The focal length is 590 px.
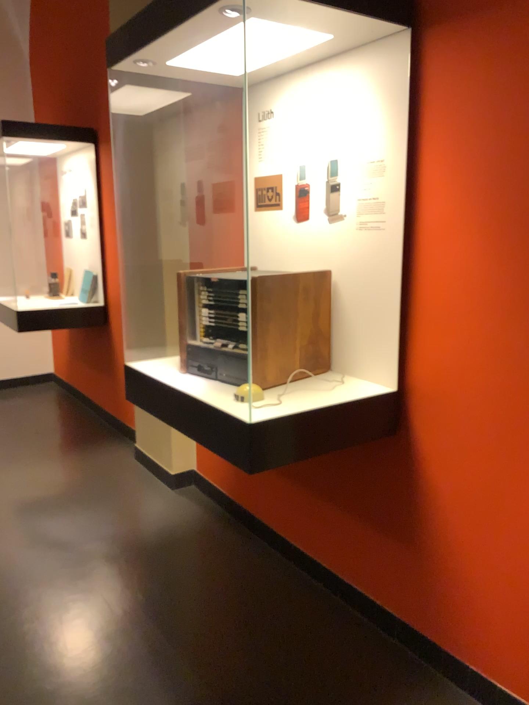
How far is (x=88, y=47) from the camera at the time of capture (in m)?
3.97

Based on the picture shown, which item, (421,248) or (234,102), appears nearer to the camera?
(421,248)

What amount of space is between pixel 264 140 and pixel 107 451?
234 cm

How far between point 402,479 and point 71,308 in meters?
2.88

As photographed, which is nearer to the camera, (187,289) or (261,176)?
(187,289)

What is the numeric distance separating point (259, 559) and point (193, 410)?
103 centimetres

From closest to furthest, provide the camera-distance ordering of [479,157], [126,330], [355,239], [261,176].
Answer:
1. [479,157]
2. [355,239]
3. [261,176]
4. [126,330]

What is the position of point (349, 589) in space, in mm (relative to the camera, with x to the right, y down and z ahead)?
(334, 943, 2275)

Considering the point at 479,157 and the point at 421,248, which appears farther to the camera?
the point at 421,248

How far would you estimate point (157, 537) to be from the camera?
9.08 ft

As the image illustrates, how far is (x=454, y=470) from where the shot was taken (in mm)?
1790

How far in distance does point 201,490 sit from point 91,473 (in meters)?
0.73

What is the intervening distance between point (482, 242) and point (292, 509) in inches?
56.7

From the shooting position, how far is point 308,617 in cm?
219

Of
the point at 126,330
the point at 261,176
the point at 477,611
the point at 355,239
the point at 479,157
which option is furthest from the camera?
the point at 126,330

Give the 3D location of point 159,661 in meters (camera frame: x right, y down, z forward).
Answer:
(-0.35, 1.06, 1.98)

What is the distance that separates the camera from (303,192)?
222 centimetres

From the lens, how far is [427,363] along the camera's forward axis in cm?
184

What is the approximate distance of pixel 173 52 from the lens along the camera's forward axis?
1.88m

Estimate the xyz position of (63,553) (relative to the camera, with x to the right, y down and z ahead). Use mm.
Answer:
(-889, 928, 2623)

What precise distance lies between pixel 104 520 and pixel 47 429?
1553mm

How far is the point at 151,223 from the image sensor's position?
309 cm

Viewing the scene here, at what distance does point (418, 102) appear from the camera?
1.75 m
